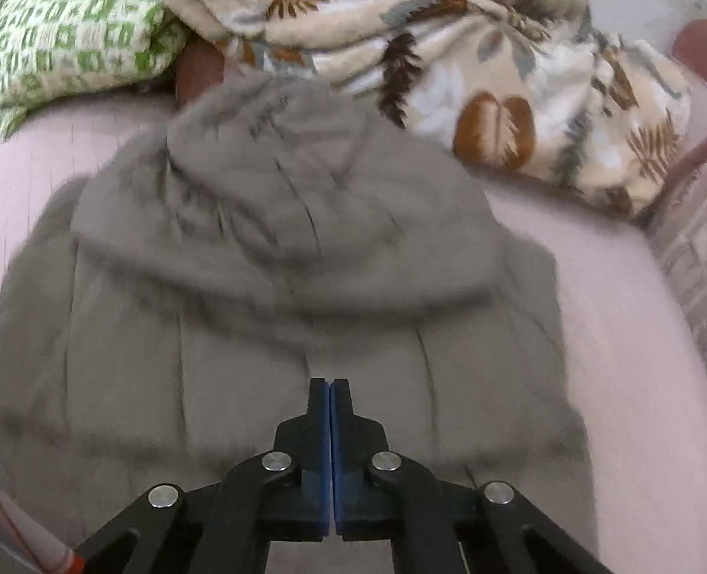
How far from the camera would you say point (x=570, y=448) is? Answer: Roughly 215mm.
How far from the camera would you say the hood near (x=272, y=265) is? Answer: Roughly 192mm.
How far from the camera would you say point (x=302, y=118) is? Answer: Roughly 239mm.
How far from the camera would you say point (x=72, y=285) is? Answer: Roughly 177mm.
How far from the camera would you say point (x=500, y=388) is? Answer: Roughly 207mm.
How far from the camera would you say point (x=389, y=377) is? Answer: Roughly 197mm.
